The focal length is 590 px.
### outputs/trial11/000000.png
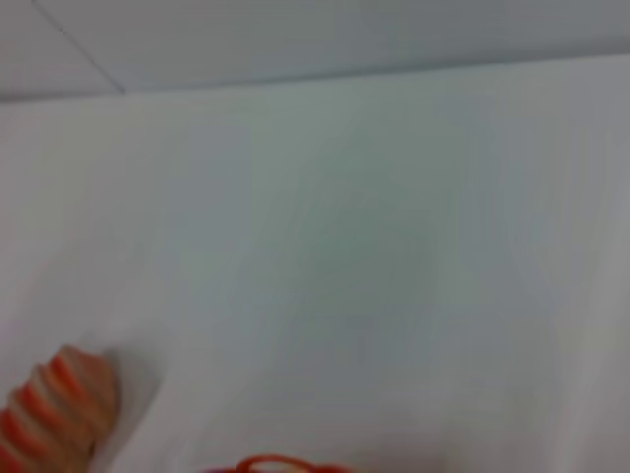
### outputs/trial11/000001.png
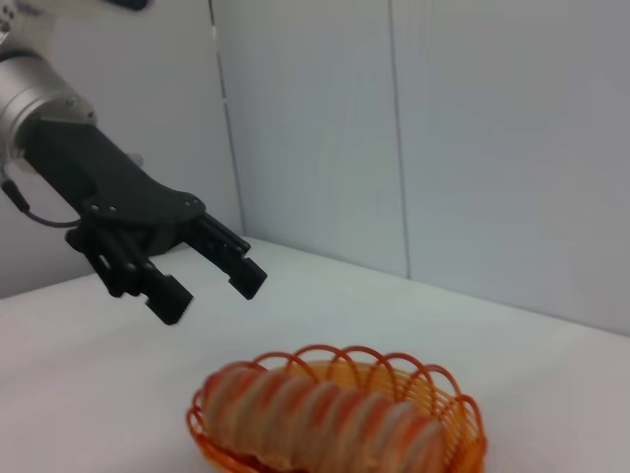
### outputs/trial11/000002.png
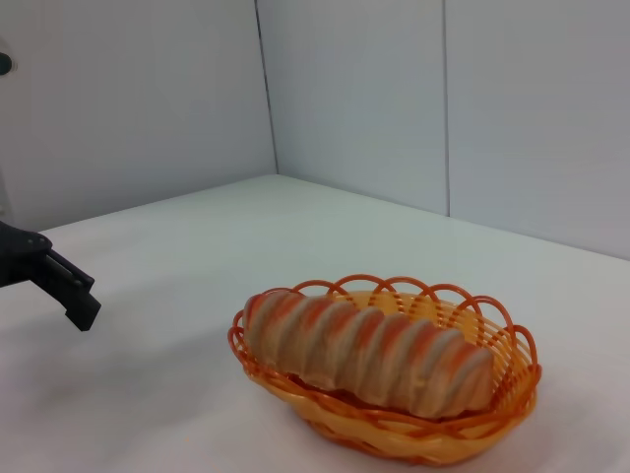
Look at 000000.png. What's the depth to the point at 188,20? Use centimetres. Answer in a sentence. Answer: I'd say 40.4 centimeters.
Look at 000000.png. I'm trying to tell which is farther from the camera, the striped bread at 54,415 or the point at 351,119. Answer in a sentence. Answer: That would be the point at 351,119.
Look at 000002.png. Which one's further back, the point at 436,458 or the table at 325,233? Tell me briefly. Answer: the table at 325,233
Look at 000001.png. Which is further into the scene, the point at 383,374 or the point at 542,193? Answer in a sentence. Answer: The point at 542,193 sits farther back.
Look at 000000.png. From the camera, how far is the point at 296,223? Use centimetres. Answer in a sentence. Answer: Its depth is about 35.9 centimeters.
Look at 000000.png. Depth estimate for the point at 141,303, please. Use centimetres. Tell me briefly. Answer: About 38.2 centimeters from the camera.
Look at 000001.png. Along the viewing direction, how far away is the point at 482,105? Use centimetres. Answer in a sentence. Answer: The camera is 54.7 centimeters from the point at 482,105.
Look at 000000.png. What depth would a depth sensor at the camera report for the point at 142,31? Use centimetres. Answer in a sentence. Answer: I'd estimate 43.2 centimeters.
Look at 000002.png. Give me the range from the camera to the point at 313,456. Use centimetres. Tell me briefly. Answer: Close to 32.5 centimeters.
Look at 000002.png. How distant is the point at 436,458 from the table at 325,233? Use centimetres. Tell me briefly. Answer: Roughly 40.5 centimeters.
